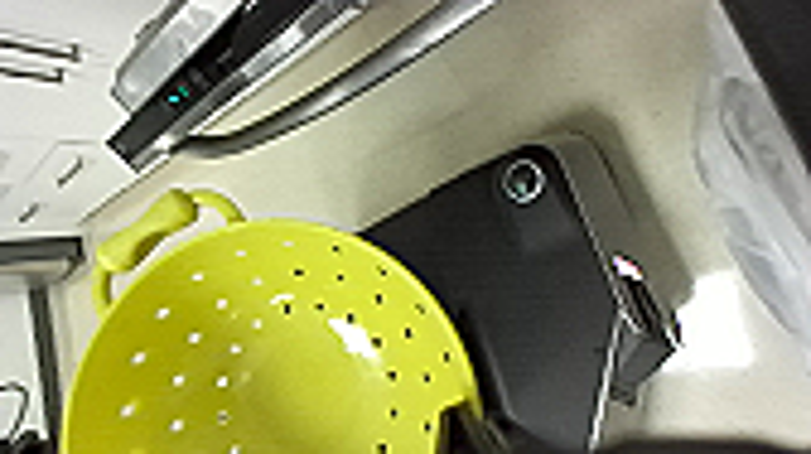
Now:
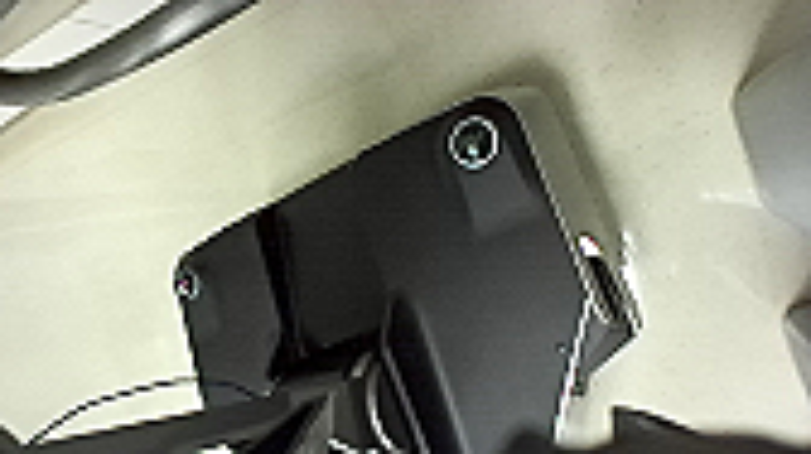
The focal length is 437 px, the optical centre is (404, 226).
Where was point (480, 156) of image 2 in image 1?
[528, 193]
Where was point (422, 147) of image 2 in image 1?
[481, 185]
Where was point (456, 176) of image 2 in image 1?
[509, 208]
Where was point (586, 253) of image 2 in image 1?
[620, 272]
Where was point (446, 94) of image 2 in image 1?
[508, 140]
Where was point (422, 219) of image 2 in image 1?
[481, 244]
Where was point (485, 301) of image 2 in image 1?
[533, 314]
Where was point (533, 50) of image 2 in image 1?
[588, 101]
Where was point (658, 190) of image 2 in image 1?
[711, 224]
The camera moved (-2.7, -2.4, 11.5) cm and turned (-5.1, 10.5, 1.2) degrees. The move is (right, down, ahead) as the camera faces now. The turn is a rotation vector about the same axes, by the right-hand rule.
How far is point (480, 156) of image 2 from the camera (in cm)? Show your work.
Same point in image 1: (528, 193)
Lens distortion: small
Corrected for the turn = (528, 193) rotated by (5.1, -10.5, -1.2) degrees = (445, 153)
Shift in x = 445 - 480 = -35 px
Pixels from centre = 445 - 404 = 41 px
Depth = (focal length * move right - pixels from centre * move ahead) / shift = (437 * (-2.7) - 41 * 11.5) / (-35) = (-1179.9 - 471.5) / (-35) = -1651.4 / (-35) = 47.2 cm
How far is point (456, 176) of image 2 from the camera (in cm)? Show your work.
Same point in image 1: (509, 208)
Lens distortion: small
Corrected for the turn = (509, 208) rotated by (5.1, -10.5, -1.2) degrees = (427, 168)
Shift in x = 427 - 456 = -29 px
Pixels from centre = 427 - 404 = 23 px
Depth = (focal length * move right - pixels from centre * move ahead) / shift = (437 * (-2.7) - 23 * 11.5) / (-29) = (-1179.9 - 264.5) / (-29) = -1444.4 / (-29) = 49.8 cm
